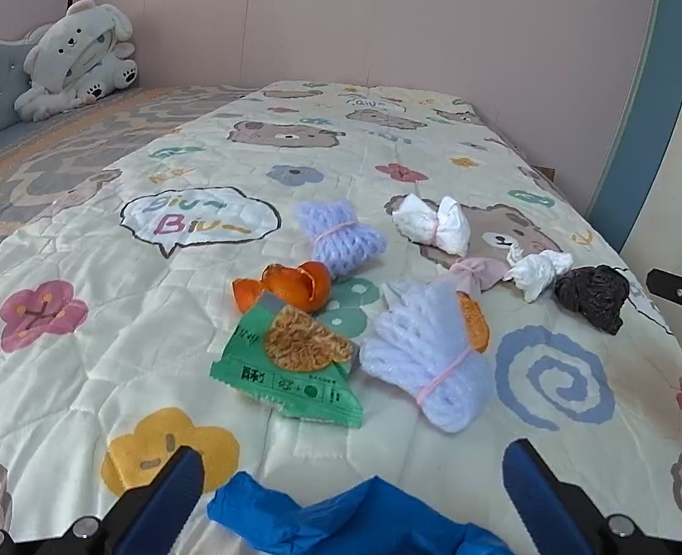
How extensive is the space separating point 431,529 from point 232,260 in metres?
0.267

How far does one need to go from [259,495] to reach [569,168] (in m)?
1.935

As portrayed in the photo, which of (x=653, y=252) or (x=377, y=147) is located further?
(x=653, y=252)

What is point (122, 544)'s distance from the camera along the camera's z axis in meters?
0.053

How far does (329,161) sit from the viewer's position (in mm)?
587

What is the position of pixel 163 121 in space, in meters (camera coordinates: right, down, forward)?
(-0.511, -0.473, 0.944)

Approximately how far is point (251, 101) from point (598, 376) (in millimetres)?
1166

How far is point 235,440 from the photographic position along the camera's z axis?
170 mm

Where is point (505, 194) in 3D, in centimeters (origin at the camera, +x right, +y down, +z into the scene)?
(27.4, -14.9, 58.6)

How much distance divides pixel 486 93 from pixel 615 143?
685 mm

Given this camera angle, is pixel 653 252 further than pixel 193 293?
Yes

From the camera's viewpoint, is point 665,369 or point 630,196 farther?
point 630,196

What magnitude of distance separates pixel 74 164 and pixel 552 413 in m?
0.886

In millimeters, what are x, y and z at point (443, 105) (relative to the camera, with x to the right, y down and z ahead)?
(403, -716, 1382)

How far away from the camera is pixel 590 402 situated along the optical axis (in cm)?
21.9

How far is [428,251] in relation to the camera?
1.215ft

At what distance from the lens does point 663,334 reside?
330mm

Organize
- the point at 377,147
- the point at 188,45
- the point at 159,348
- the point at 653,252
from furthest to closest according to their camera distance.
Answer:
the point at 188,45 → the point at 653,252 → the point at 377,147 → the point at 159,348

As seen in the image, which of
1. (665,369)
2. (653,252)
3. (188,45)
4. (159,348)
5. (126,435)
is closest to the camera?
(126,435)

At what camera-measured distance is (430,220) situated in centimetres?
36.8

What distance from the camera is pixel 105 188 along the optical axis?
0.442 metres

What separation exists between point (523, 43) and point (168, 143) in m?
1.511

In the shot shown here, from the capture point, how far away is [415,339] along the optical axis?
7.36 inches
